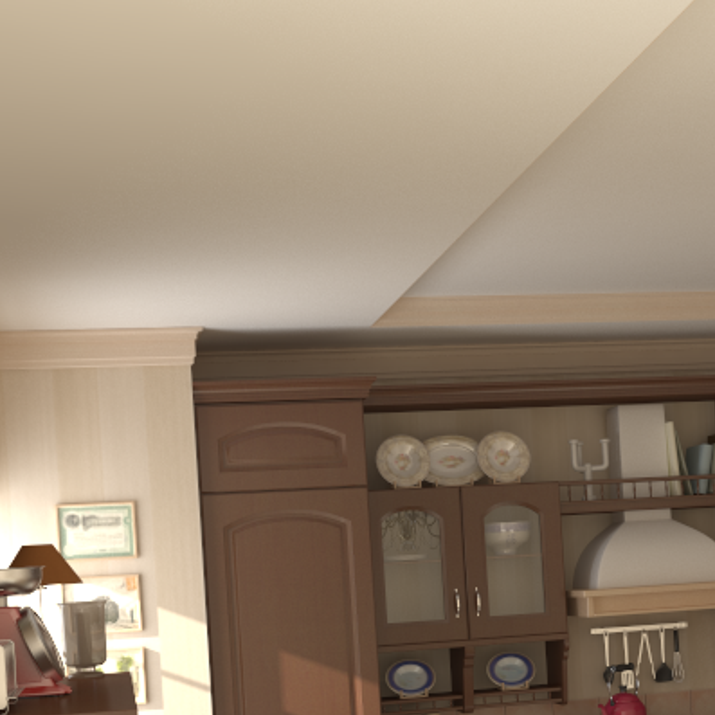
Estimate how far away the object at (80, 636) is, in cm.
467.9
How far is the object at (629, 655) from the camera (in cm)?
666.0
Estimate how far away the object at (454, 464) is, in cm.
638.0
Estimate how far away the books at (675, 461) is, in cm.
662.2
